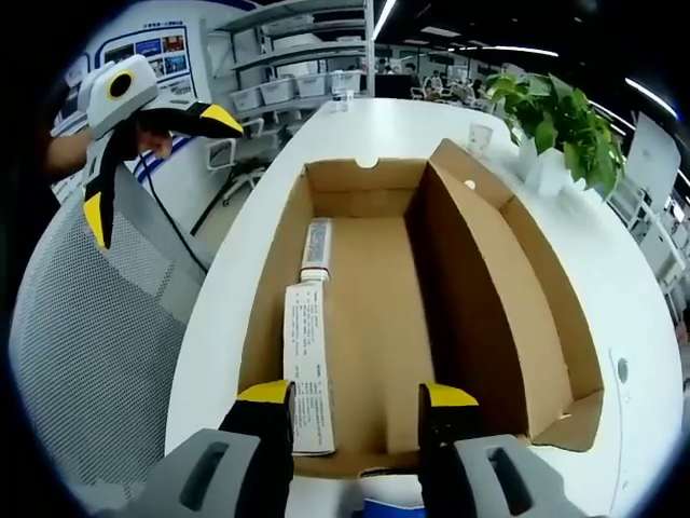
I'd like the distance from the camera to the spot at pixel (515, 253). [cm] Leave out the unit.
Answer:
22
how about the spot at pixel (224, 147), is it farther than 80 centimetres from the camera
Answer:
Yes.
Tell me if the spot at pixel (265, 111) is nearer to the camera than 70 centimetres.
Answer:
No.
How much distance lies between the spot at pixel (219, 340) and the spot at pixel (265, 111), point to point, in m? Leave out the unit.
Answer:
2.25
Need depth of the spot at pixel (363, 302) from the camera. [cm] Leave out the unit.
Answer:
23
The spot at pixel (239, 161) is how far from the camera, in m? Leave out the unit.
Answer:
1.47
